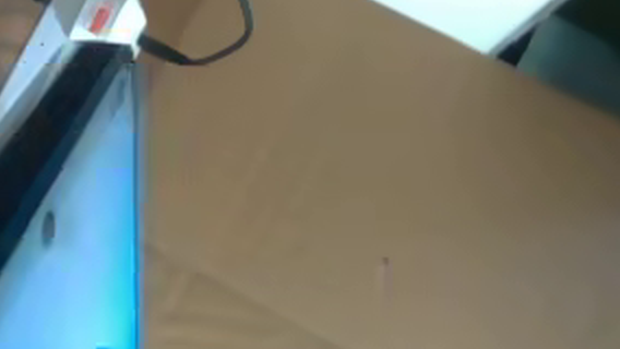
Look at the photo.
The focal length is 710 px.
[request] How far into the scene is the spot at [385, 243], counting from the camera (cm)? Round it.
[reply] Approx. 89 cm
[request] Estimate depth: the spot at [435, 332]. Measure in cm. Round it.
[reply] Approx. 88 cm
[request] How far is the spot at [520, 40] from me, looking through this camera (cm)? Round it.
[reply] Approx. 97 cm
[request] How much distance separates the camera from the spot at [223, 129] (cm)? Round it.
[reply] Approx. 90 cm
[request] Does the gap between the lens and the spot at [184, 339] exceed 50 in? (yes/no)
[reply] No
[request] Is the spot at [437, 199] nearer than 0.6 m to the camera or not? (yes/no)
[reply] No
